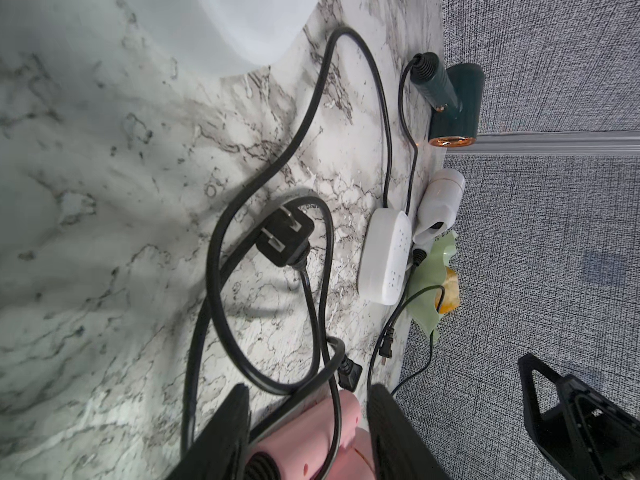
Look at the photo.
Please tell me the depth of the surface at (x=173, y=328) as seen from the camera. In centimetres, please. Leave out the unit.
10.2

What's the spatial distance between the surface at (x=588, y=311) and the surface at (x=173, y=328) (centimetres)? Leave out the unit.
81.1

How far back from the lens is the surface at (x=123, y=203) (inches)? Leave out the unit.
3.2

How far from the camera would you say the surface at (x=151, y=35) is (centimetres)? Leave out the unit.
8.1

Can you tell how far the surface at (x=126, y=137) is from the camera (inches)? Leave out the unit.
3.1

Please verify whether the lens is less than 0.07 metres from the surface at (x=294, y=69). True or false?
false

